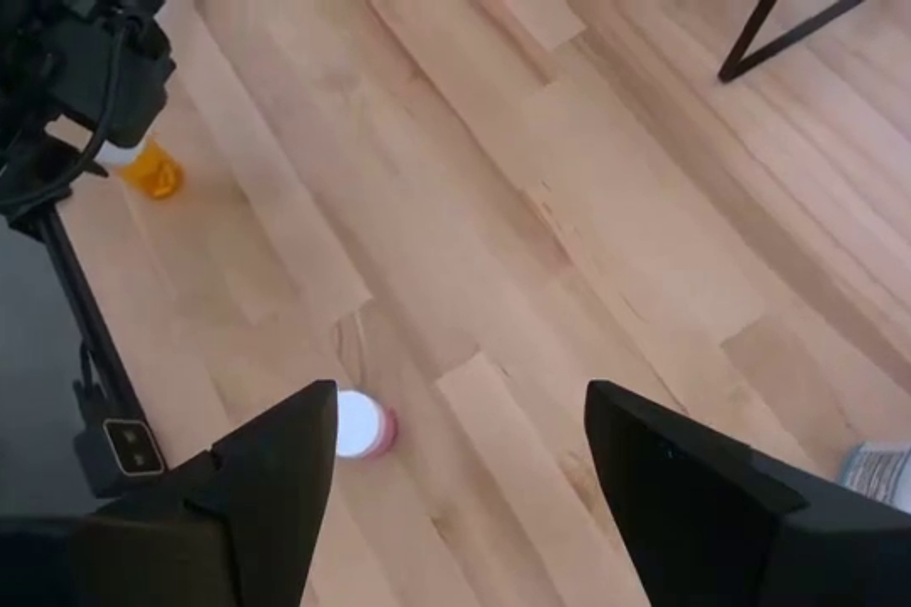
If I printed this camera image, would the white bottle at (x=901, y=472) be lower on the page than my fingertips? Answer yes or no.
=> yes
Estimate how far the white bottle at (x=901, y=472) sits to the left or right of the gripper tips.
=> 9.9 inches to the right
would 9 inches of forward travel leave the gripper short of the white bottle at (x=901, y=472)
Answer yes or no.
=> no
